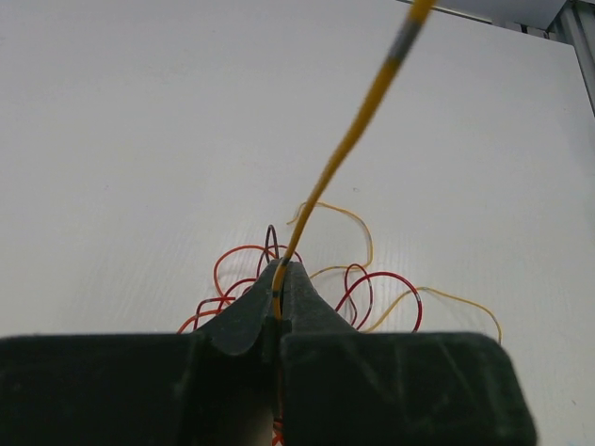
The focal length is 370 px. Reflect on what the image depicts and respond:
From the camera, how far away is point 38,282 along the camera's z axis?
22.4 centimetres

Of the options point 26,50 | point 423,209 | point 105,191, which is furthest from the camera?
point 26,50

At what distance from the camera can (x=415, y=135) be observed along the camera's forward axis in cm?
33.1

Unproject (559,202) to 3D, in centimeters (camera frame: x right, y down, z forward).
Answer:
(22.8, -1.8, 31.6)

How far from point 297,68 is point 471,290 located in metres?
0.250

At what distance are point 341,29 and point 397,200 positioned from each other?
21.8cm

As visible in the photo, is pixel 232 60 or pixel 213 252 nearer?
pixel 213 252

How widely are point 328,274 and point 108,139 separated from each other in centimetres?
19.5

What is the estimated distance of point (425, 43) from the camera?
40.4 centimetres

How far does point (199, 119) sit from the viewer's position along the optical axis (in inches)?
12.02

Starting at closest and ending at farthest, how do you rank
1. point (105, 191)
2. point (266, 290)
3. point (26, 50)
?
point (266, 290), point (105, 191), point (26, 50)

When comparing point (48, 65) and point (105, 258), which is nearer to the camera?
point (105, 258)

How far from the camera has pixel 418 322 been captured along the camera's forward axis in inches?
9.60

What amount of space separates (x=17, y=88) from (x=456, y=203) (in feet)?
1.197

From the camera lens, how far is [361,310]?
24.3cm

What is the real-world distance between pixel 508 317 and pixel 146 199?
26.9 centimetres

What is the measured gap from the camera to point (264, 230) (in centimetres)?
26.2

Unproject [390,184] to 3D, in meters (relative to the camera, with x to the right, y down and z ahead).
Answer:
(0.075, -0.031, 0.299)

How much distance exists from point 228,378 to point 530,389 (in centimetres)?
26.0

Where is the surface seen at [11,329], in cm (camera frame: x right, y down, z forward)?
(-16.3, 6.1, 20.9)

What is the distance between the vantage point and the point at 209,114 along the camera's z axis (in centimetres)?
30.9

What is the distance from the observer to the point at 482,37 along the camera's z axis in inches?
16.85
